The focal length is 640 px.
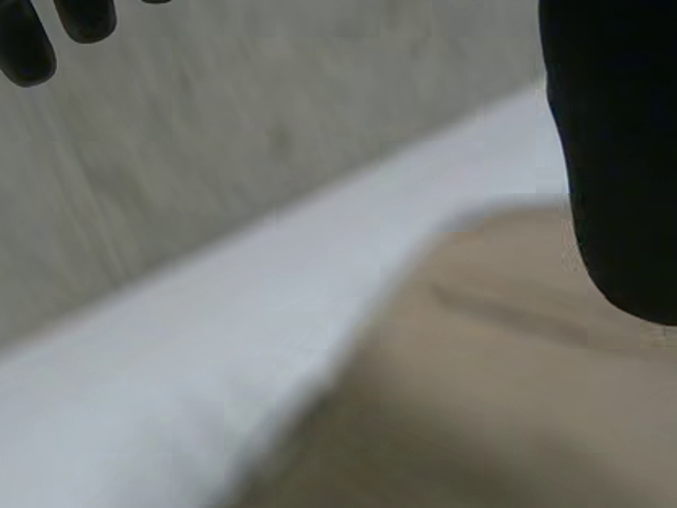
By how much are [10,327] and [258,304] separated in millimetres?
258

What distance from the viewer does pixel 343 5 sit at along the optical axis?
0.69 meters

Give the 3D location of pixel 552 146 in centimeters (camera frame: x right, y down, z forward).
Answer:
(20.5, -10.4, 63.0)

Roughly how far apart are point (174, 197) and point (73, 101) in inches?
5.22

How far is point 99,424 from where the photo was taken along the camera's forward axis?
1.334 ft

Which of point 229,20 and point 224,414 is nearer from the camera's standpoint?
point 224,414

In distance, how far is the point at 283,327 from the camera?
1.449 ft

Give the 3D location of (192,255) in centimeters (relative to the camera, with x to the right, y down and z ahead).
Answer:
(-15.1, 0.1, 64.8)

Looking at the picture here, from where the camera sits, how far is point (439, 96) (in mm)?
776

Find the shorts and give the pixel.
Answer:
(534, 447)

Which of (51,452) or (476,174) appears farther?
(476,174)

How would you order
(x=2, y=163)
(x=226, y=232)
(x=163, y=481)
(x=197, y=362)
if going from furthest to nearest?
1. (x=226, y=232)
2. (x=2, y=163)
3. (x=197, y=362)
4. (x=163, y=481)

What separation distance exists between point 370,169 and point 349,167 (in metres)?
0.03

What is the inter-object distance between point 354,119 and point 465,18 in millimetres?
199

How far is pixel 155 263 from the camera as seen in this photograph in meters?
0.63

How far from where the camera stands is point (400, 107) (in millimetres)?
750

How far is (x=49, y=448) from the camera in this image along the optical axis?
399 millimetres

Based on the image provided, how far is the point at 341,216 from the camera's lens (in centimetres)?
61.4
